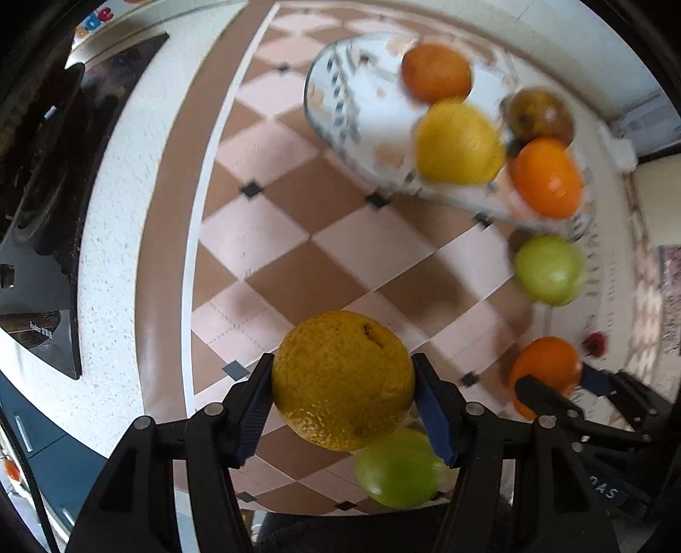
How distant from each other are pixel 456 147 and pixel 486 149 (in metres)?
0.02

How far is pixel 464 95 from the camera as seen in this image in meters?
0.13

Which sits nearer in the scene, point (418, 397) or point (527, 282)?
point (418, 397)

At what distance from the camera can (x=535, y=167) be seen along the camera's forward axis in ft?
0.42

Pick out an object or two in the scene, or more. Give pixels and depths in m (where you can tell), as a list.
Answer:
- brown fruit [538, 114]
- lemon [458, 142]: 0.109 m
- patterned plate [323, 114]: 0.136 m

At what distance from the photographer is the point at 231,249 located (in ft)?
0.51

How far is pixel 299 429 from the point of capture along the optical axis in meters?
0.09

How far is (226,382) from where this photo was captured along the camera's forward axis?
15.4cm

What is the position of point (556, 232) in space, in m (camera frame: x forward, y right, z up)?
(0.148, 0.166, 0.043)

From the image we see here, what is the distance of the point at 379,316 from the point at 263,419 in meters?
0.10

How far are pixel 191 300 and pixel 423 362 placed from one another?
14.4 centimetres

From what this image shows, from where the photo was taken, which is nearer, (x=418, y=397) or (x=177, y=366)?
(x=418, y=397)

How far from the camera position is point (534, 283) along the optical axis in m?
0.14

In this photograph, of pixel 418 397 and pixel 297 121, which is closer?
pixel 418 397

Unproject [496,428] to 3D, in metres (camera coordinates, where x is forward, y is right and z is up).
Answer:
(0.059, 0.045, -0.041)

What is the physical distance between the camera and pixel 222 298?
0.505 feet

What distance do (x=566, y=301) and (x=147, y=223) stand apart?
30.8 cm

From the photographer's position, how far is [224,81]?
0.15 metres
